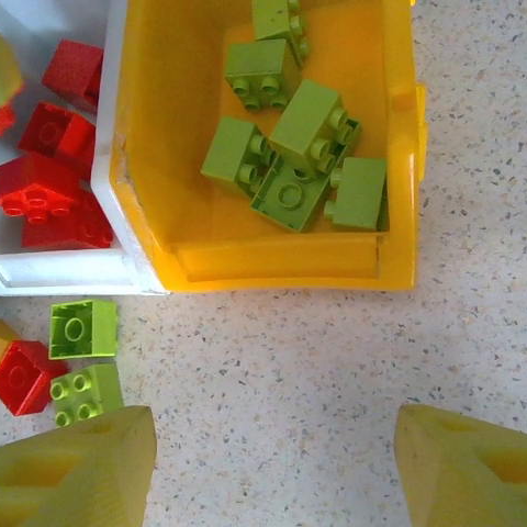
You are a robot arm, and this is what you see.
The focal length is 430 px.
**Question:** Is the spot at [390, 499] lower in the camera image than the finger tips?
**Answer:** Yes

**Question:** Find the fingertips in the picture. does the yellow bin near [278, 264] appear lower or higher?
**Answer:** Higher

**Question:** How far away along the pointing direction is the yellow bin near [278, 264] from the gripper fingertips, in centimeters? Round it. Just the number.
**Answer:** 10

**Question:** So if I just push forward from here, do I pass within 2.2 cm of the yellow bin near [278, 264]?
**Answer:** Yes

